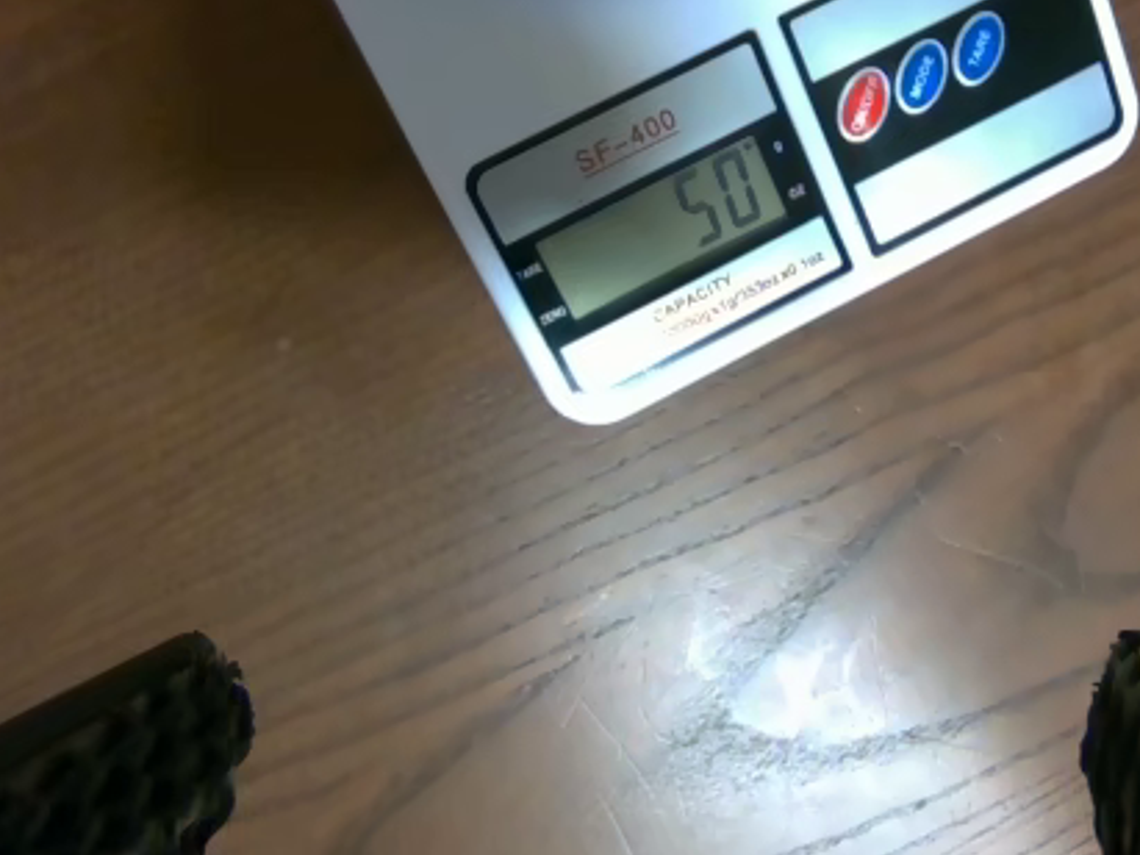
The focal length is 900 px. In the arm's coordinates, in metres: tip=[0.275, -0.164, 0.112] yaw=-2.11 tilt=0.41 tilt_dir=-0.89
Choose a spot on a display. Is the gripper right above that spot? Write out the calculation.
Display: pixel (669, 215)
Where the gripper would land: (601, 490)
Error right in the picture ≈ 0.014 m
Error up in the picture ≈ 0.063 m
Picture right, in the arm's axes = (cos(yaw), sin(yaw)) = (cos(-2.11), sin(-2.11)) = (-0.513, -0.858)
Picture up, in the arm's axes = (-sin(yaw), cos(yaw)) = (0.858, -0.513)
Move = error right * picture right + error up * picture up = 0.014 * (-0.513, -0.858) + 0.063 * (0.858, -0.513) = (0.047, -0.044) m
Target = tip + move = (0.275, -0.164) + (0.047, -0.044) = (0.322, -0.208) m
Distance to move = sqrt(0.047^2 + (-0.044)^2) = 0.064 m
Lined up (within 0.02 m)? 0.064 >= 0.02, so no
